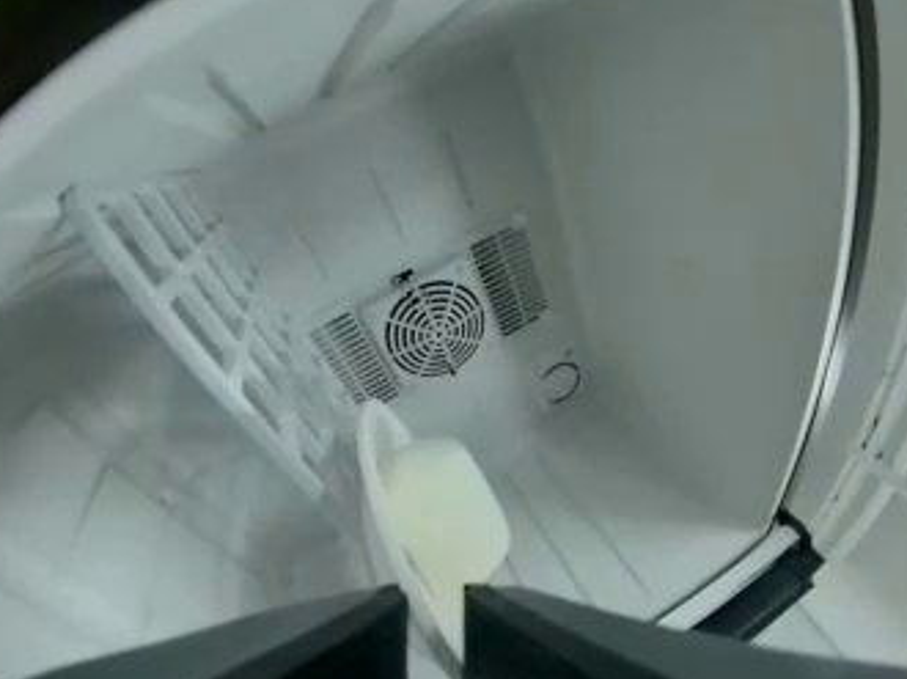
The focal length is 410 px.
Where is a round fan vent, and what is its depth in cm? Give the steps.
Position in the image: (432, 334)
Endpoints: (386, 328), (482, 328)
Size in the image = 482 - 386 = 96 px
Physical size ≈ 7.6 cm
Depth = focal length · physical size / size in the image = 410 · 7.6 / 96 = 32.5 cm
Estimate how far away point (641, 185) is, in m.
0.216
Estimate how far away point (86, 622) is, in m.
0.161
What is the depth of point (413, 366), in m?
0.328
